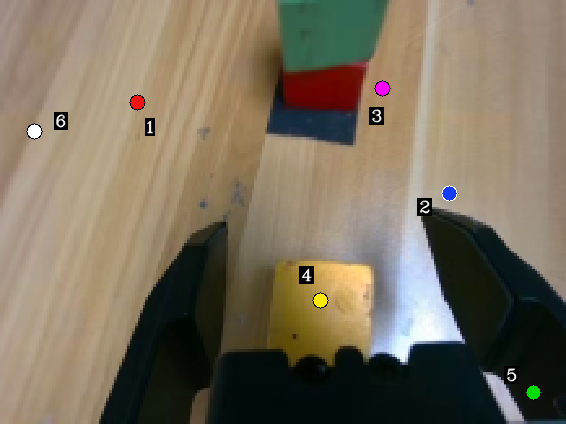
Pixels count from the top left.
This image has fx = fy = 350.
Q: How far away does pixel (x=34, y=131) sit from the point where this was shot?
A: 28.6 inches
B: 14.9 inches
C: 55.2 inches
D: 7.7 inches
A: D
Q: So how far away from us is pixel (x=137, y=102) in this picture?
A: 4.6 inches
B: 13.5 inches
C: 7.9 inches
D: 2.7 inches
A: C
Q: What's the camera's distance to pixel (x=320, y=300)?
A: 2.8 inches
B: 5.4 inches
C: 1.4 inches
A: B
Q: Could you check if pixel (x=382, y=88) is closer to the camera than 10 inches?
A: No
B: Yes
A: B
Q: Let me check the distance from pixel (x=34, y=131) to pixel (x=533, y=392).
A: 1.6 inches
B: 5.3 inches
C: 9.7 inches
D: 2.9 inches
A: C
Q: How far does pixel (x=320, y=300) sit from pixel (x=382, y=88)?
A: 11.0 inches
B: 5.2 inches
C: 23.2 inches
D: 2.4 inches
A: B
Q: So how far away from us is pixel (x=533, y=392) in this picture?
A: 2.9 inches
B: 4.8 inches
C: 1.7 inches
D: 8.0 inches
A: A
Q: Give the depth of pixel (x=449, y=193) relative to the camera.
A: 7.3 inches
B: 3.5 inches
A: A
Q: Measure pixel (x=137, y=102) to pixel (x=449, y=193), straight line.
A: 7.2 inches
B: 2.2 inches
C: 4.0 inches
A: A
